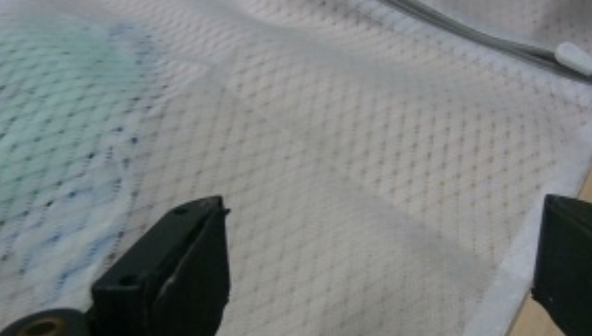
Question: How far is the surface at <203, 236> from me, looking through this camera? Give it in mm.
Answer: about 85 millimetres

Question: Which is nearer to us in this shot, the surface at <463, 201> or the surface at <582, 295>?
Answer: the surface at <582, 295>

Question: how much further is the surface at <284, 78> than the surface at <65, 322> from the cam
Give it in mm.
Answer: about 140 millimetres

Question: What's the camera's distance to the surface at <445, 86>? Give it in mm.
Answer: about 203 millimetres

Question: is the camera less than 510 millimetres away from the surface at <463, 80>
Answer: yes

